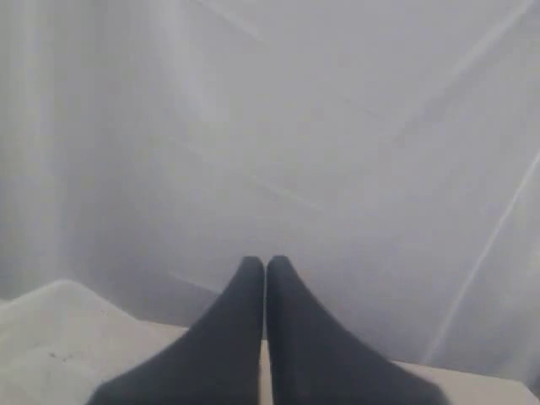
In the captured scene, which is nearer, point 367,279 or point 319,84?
point 319,84

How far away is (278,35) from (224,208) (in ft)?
1.25

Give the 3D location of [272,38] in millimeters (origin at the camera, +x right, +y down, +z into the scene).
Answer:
(6, -282, 805)

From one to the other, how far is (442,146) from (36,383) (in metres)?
0.88

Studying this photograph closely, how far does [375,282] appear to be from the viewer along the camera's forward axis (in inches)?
42.51

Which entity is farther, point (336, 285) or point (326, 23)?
point (336, 285)

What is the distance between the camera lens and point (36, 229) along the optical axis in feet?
2.64

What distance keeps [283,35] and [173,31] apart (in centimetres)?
20.8

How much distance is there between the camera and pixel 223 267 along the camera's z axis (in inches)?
38.83

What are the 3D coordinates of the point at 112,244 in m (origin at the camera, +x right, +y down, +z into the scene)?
(-0.332, 0.128, 0.888)

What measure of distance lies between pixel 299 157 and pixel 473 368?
89.0cm

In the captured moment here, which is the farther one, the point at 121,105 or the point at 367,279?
the point at 367,279

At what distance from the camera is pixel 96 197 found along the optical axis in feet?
2.76

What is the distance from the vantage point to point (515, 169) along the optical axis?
1013 mm

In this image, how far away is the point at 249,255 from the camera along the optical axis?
0.99m

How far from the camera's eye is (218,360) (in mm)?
64

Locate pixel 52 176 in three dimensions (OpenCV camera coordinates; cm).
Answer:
(-41.1, -1.4, 79.7)

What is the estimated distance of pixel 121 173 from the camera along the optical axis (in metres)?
0.84

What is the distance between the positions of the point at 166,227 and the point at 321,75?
1.522 feet

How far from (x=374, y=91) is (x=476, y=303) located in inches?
27.33

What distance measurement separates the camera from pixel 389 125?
3.023 ft
